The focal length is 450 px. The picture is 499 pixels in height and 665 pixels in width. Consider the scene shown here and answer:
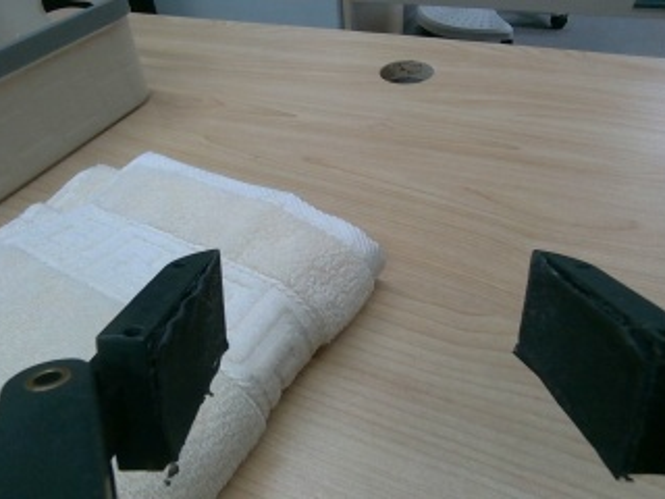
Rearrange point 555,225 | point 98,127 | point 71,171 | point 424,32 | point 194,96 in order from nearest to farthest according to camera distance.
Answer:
1. point 555,225
2. point 71,171
3. point 98,127
4. point 194,96
5. point 424,32

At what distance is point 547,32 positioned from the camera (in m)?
1.80

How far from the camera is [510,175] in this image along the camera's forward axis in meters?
0.29

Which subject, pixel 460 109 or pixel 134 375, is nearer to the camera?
pixel 134 375

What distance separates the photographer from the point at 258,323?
0.588 feet

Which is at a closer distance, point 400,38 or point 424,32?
point 400,38

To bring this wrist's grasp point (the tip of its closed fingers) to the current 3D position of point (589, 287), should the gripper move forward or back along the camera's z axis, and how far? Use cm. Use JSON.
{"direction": "back", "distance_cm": 3.5}

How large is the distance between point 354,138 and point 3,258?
231 mm

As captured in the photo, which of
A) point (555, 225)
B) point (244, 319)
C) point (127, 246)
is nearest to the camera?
point (244, 319)

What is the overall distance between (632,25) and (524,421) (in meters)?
2.17

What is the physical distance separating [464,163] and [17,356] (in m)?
0.27

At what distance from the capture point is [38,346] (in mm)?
175

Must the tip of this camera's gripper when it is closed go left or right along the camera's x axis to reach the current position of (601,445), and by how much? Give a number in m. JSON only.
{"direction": "right", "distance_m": 0.035}

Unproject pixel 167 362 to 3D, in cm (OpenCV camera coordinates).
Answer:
(-2.5, 1.7, 6.9)

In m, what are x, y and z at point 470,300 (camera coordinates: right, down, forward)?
(0.069, 0.025, 0.225)

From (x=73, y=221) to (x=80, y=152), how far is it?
158 millimetres

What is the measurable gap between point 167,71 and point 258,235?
0.33 meters

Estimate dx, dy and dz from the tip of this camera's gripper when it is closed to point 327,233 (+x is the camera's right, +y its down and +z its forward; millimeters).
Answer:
(-12, -14, 99)

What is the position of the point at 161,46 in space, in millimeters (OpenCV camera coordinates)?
(-195, -230, 511)

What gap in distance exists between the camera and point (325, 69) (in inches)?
16.95

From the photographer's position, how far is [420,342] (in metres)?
0.21

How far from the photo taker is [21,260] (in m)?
0.21

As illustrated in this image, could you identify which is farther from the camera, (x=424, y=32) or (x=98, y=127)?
(x=424, y=32)

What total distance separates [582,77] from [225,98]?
0.31 metres

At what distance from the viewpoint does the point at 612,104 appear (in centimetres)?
34.4

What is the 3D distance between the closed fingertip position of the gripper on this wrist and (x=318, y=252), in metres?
0.09

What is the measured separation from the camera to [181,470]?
5.72 inches
